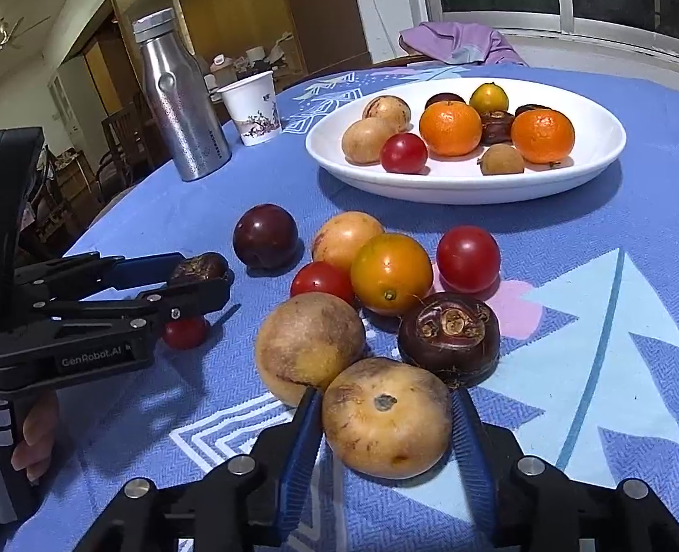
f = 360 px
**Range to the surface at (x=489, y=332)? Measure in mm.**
130 millimetres

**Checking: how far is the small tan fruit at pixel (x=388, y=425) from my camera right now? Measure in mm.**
100 millimetres

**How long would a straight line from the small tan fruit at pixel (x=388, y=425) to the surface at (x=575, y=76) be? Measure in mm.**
568 millimetres

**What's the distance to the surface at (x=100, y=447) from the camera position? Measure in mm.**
157 millimetres

